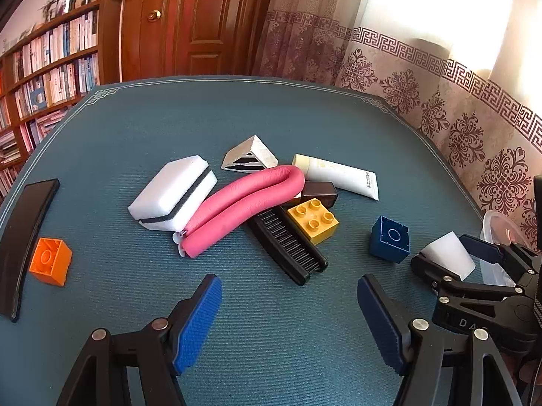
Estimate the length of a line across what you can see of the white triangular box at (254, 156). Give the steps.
Actual span ≈ 4.4 cm
Edge pixels: (232, 170), (268, 148)
Span in pixels = √((268 - 232)² + (170 - 148)²) = 42 px
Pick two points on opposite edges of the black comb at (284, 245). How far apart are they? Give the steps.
Actual span ≈ 2.9 cm
Edge pixels: (271, 257), (301, 231)
Span in pixels = √((301 - 271)² + (257 - 231)²) = 40 px
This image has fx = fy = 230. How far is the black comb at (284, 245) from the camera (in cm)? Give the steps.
Distance = focal length × actual span / span in pixels = 230 × 2.9 / 40 = 16.7 cm
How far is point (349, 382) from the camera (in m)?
0.120
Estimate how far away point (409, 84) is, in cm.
48.2
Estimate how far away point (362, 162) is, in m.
0.289
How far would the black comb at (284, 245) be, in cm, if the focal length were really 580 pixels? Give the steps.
Distance = focal length × actual span / span in pixels = 580 × 2.9 / 40 = 42.0 cm
